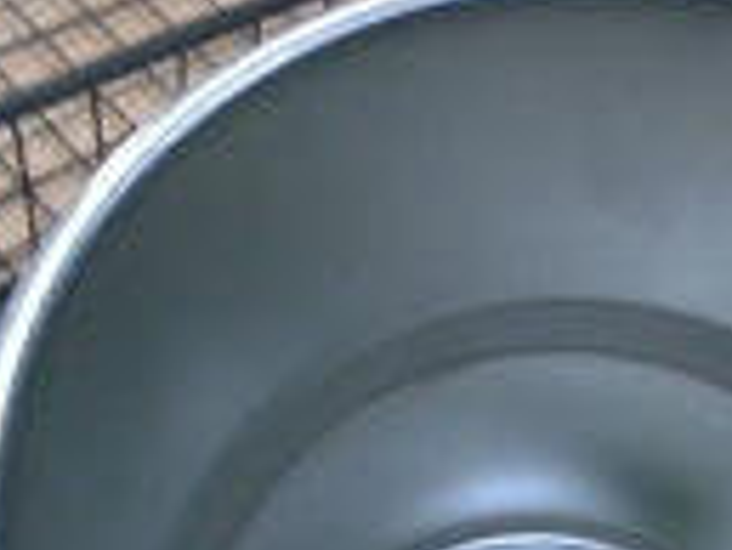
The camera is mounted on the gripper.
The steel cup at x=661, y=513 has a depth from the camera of 4.3 in.
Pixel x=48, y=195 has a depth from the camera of 10.6 in.
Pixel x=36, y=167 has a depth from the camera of 10.8 in.
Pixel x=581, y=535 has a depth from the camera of 4.5 in.
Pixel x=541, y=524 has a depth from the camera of 4.5 in.
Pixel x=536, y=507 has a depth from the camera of 4.4 in.
